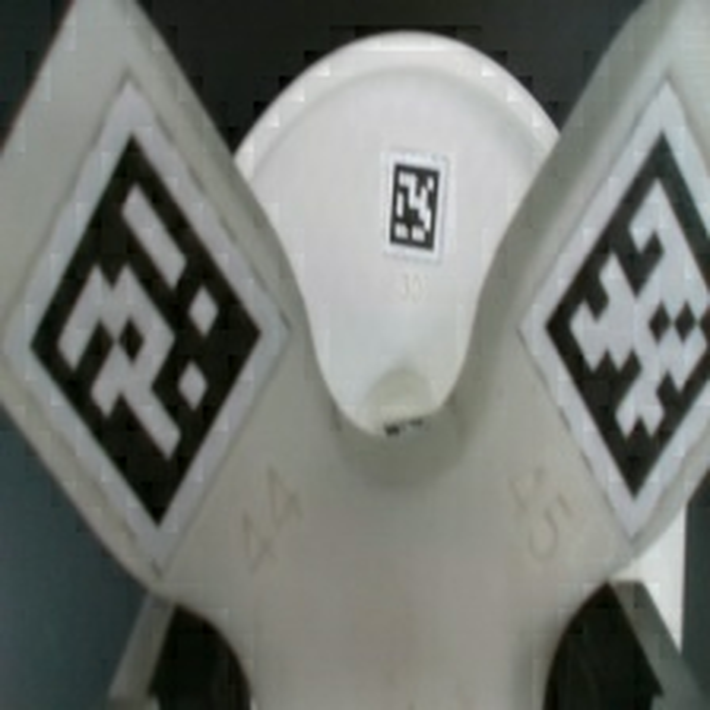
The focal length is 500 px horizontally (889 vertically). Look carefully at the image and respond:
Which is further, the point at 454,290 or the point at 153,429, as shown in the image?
the point at 454,290

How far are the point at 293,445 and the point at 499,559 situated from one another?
0.030 m

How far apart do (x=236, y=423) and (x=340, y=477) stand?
0.014m

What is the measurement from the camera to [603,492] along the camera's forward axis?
0.068 metres

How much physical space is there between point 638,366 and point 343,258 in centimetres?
15.9

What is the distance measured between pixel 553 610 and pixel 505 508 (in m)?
0.012

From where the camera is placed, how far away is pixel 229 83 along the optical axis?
0.206 meters

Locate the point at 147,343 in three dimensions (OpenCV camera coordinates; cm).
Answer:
(-2.6, 0.0, 6.2)

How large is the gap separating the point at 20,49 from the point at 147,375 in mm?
183

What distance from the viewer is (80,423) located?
0.208 feet

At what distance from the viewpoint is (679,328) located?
0.065 metres

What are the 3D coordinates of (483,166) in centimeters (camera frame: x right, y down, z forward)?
(5.4, -4.5, 21.9)

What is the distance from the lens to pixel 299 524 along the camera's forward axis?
0.069 metres

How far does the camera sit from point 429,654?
0.074 metres

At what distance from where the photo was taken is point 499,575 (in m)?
0.071

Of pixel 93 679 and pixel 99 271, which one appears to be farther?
pixel 93 679

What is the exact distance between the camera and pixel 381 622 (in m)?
0.073

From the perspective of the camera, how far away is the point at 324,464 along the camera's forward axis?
0.067 metres

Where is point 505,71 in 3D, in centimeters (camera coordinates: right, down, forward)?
(5.9, -6.4, 20.5)

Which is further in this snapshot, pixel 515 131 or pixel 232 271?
pixel 515 131

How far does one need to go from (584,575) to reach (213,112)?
0.587 feet
